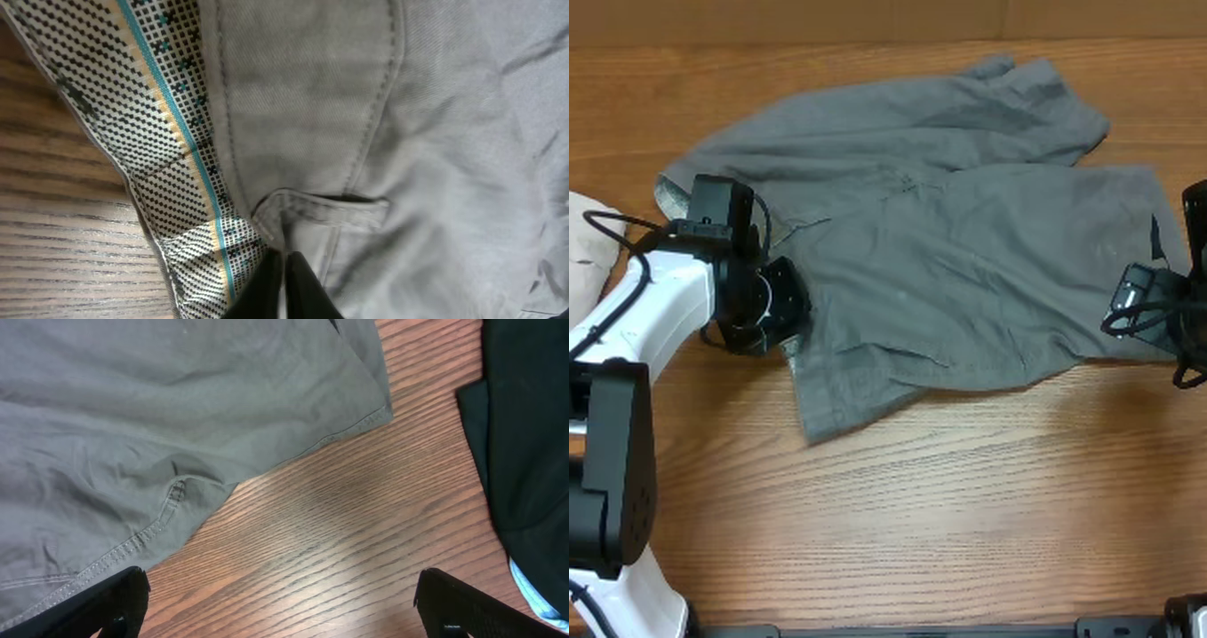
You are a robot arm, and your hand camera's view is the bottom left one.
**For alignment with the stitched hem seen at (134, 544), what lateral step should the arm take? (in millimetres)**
left by 141

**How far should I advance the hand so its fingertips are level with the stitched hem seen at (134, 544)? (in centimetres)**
14.7

